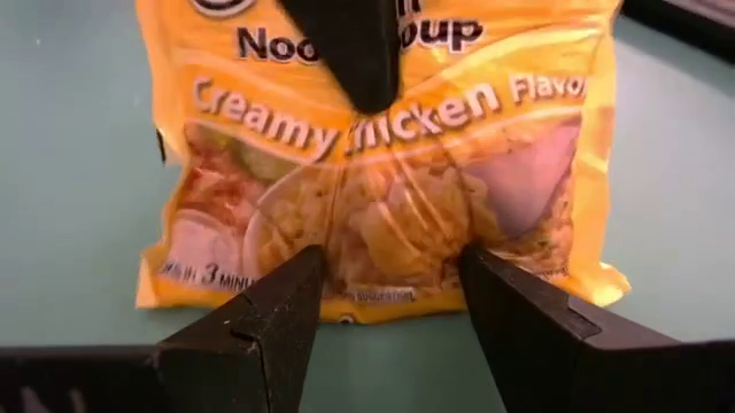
[request] Given 200 mm, is the surface at (417, 121) nearer the camera than that? True or false?
[reply] true
[request] I want to know how far the surface at (489, 345) is from the camera.
[reply] Close to 93 mm.
[request] Which is the closer of the two, the surface at (281, 392) or the surface at (555, 161)?
[reply] It's the surface at (281, 392).
[request] dist the surface at (489, 345) to the surface at (515, 269)?
[reply] Somewhere around 20 mm.
[request] Let me know the depth of the surface at (454, 52).
[reply] Somewhere near 91 mm.
[request] What's the camera depth reading for the surface at (515, 104)?
[reply] The depth is 94 mm.
[request] What's the depth to the surface at (515, 269)?
[reply] Close to 92 mm.
